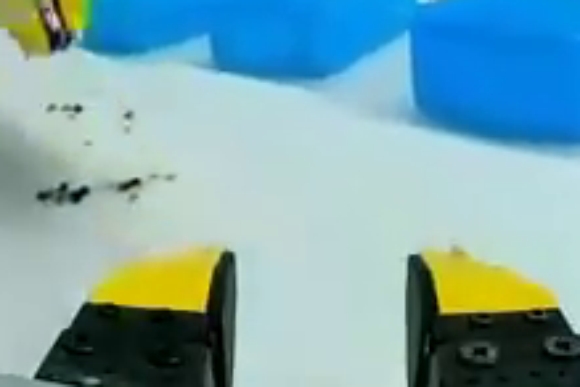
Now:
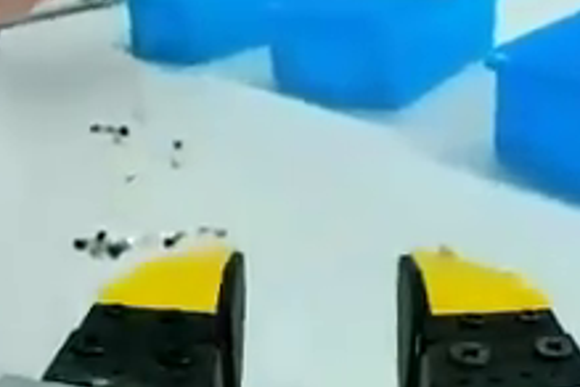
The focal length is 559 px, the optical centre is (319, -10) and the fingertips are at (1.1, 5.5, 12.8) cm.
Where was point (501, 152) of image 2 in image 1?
[420, 102]
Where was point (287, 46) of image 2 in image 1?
[225, 31]
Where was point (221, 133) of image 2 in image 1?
[168, 105]
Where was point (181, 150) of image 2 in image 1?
[131, 119]
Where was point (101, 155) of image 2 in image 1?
[59, 128]
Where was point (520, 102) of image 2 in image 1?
[434, 56]
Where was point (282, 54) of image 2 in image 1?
[221, 39]
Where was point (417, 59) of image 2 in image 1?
[345, 34]
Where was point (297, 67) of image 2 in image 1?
[235, 48]
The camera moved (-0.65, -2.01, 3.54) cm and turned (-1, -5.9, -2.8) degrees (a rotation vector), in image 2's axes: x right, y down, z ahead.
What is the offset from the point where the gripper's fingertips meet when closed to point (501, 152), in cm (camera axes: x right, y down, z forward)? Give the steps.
In image 1: (420, 102)
Lens distortion: too large to triangulate
Depth by eye ≈ 26.1 cm
Right of the camera ≈ 9.1 cm
Down from the camera ≈ 8.1 cm
Offset = (right, down, depth) − fingertips = (9.1, 8.1, 26.1) − (1.1, 5.5, 12.8) = (8.0, 2.6, 13.3) cm
Would the fingertips close on that exact spot? no
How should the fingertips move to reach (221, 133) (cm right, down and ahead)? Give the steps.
In image 1: (168, 105)
Lens distortion: small
Without the rotation = (168, 105) rotated by (1, 5.9, 2.8) degrees = (224, 86)
Shift in y = 86 − 133 = -47 px
Pixels from centre = 86 − (-10) = 96 px
Depth = (focal length × move down − pixels from centre × move ahead) / shift = (559 × (-2.01) − 96 × 3.54) / (-47) = (-1123.59 − 339.84) / (-47) = -1463.43 / (-47) = 31.1 cm
Right of the camera ≈ -5.6 cm
Down from the camera ≈ 8.3 cm
Offset = (right, down, depth) − fingertips = (-5.6, 8.3, 31.1) − (1.1, 5.5, 12.8) = (-6.7, 2.8, 18.3) cm
Would the fingertips close on that exact spot? no
